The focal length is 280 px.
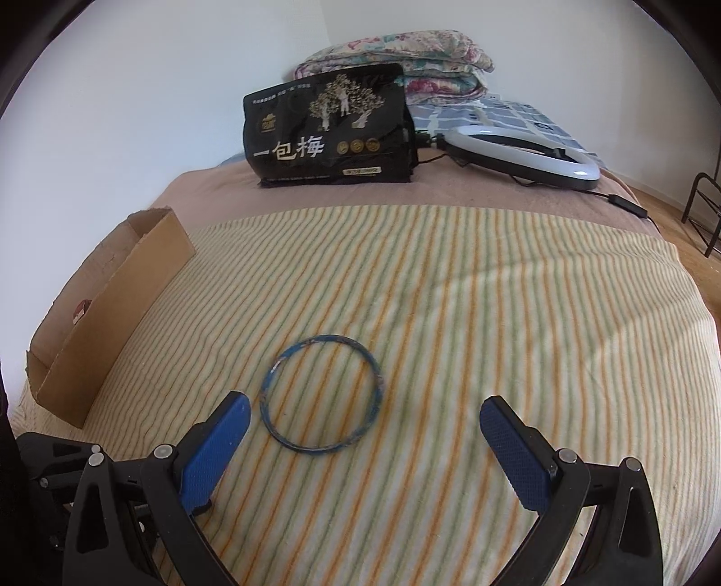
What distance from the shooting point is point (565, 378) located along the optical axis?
4.75 inches

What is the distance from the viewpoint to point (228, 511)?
10.6 centimetres

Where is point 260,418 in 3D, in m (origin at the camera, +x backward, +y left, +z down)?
(-0.140, 0.057, 0.059)

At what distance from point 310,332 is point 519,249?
16.9cm

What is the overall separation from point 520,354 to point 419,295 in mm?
73

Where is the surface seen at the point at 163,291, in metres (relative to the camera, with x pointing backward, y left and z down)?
(-0.244, 0.215, -0.024)

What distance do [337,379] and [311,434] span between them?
34mm

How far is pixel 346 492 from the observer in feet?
0.361

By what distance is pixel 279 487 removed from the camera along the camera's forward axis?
4.50 inches

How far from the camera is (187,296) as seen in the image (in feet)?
0.736

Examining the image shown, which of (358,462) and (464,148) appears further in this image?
(464,148)

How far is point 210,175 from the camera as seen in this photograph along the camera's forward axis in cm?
50.2

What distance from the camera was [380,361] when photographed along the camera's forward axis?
152 mm

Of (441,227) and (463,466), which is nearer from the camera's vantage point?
(463,466)

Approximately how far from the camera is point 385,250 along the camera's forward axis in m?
0.212

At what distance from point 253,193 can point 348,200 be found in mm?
173

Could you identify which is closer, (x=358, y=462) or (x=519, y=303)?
(x=358, y=462)
